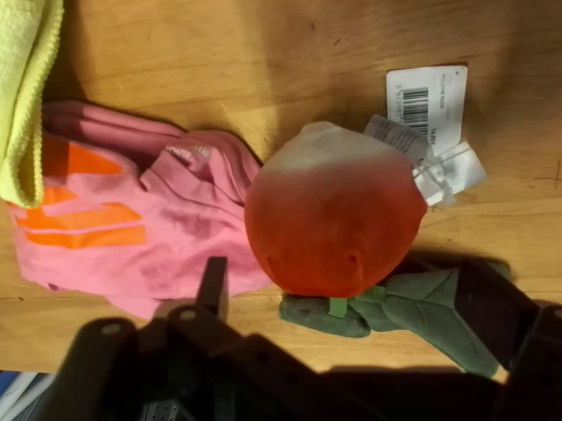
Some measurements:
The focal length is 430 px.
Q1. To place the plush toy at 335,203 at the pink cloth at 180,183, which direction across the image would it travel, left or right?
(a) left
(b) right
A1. a

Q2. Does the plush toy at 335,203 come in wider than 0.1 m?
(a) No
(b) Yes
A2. a

